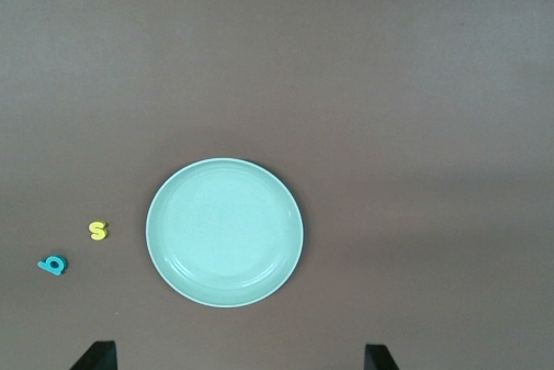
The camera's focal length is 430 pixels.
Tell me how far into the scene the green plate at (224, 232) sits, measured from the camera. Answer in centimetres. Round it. about 55 cm
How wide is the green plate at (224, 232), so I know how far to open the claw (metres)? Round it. about 0.20 m
